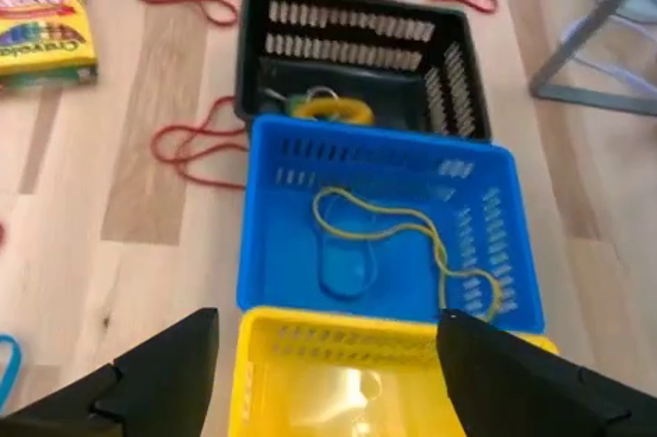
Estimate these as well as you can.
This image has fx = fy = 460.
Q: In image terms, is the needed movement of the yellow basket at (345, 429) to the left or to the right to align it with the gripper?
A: Left
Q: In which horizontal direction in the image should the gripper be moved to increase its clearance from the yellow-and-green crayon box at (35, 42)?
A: Right
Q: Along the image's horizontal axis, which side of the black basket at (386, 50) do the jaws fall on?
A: Left
